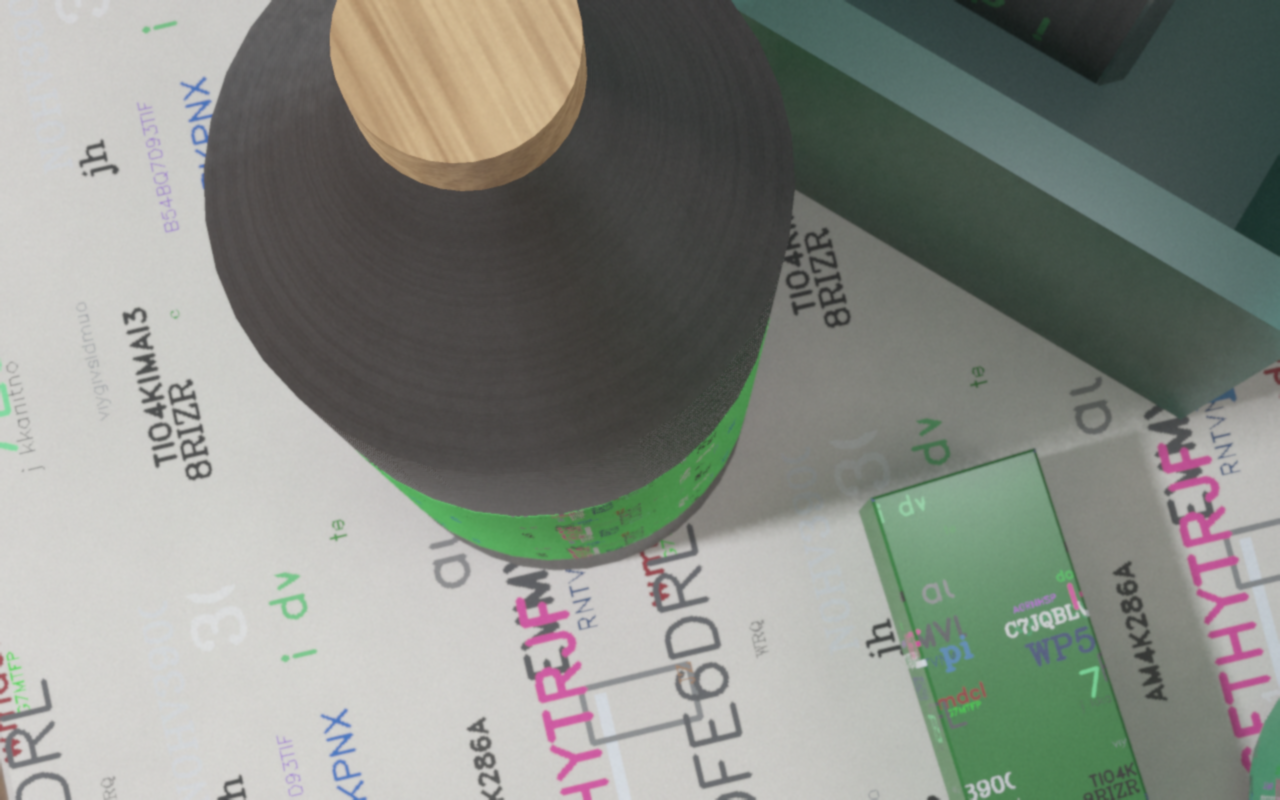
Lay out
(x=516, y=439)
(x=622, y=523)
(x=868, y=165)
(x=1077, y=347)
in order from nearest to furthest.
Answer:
1. (x=516, y=439)
2. (x=622, y=523)
3. (x=868, y=165)
4. (x=1077, y=347)

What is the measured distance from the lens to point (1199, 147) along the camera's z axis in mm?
619

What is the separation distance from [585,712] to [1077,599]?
11.8cm

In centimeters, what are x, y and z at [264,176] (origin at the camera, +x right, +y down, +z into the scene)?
(-5.2, -3.1, 36.2)

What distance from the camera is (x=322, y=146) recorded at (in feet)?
1.123

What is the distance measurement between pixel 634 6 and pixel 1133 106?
0.291 meters

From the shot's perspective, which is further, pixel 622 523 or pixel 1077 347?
pixel 1077 347

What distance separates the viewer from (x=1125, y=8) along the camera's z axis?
56.0 cm

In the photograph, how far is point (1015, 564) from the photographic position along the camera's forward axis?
573 mm

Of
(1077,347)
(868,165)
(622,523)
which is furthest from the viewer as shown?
(1077,347)

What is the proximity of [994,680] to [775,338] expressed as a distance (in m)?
0.101

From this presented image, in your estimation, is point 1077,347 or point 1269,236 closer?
point 1269,236

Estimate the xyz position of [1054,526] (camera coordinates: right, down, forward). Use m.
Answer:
(0.092, 0.028, 0.574)

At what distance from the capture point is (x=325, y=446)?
0.615 meters

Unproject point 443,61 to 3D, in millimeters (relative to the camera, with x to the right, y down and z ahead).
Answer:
(-23, -40, 307)

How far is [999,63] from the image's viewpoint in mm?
622

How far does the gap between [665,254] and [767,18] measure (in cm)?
15.8

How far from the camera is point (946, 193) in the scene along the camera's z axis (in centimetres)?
54.3

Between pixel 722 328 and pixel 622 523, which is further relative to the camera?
pixel 622 523

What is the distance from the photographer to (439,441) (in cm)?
37.4

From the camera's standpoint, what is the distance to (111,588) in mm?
611

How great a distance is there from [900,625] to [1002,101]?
14.3 centimetres

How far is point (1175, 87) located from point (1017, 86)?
0.124ft
